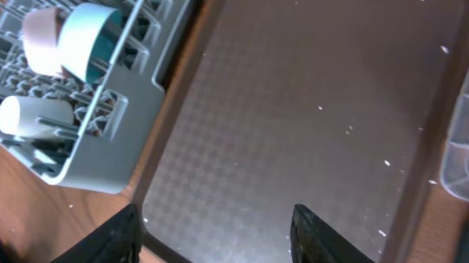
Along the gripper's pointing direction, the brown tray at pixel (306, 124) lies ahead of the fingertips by 209 millimeters.
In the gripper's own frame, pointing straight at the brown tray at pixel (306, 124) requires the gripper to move down.
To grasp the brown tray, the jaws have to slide right.
